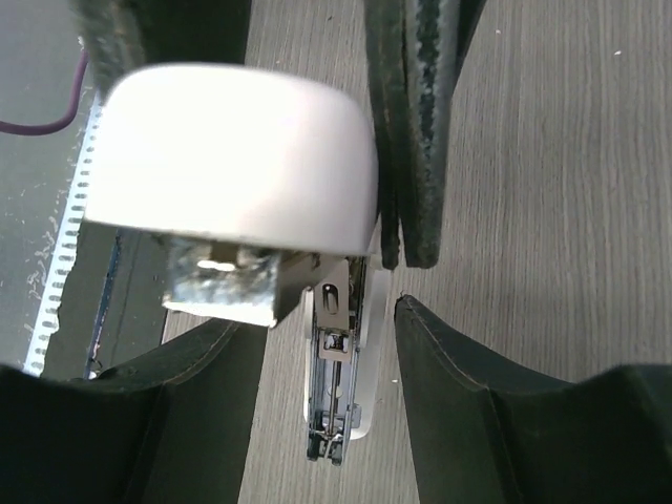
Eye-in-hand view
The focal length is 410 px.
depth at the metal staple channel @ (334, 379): 142 millimetres
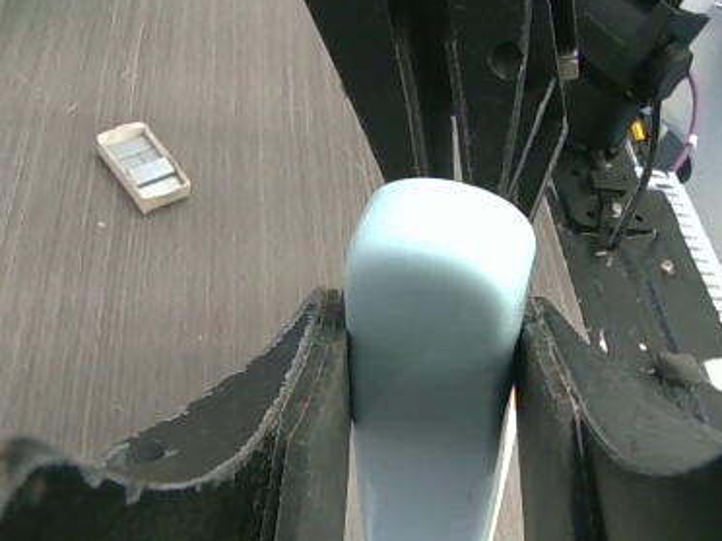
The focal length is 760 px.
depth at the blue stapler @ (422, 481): 149 millimetres
